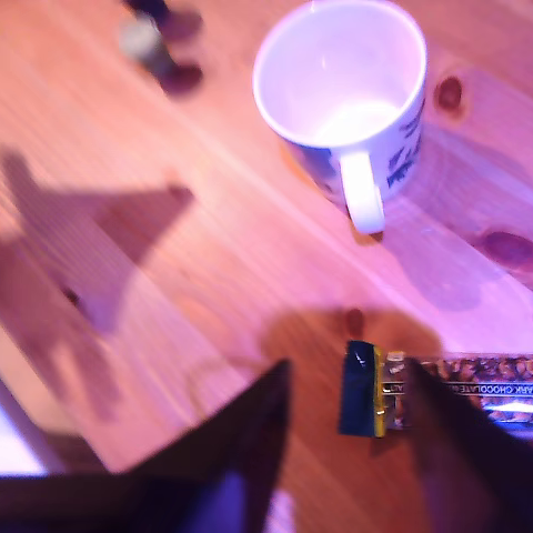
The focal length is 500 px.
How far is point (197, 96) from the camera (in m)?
0.36
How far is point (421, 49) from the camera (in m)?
0.24
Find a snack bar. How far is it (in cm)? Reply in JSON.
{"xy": [510, 391], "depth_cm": 24.7}
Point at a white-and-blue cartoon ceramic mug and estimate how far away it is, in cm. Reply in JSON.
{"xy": [343, 94], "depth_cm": 30.8}
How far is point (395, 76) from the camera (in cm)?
28.4
